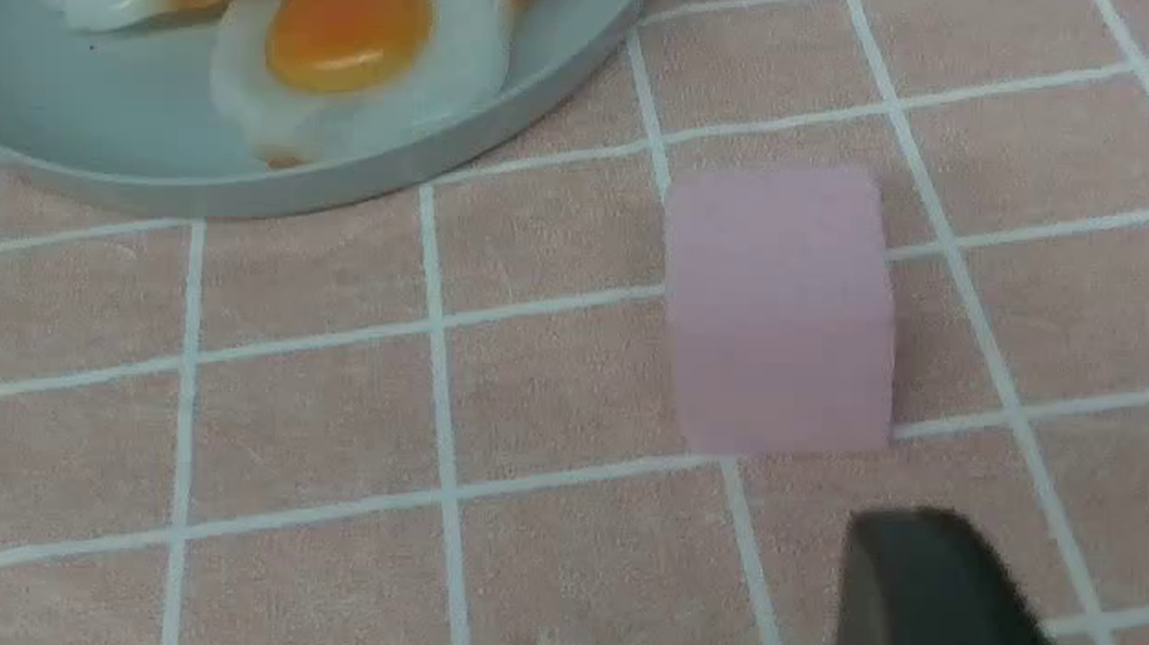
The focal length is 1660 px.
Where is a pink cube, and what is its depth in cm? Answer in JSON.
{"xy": [779, 305], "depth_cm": 30.2}
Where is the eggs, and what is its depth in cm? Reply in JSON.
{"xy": [328, 30], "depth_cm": 41.2}
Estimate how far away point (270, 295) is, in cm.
37.5
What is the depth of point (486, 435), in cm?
34.0
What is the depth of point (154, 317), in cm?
37.4
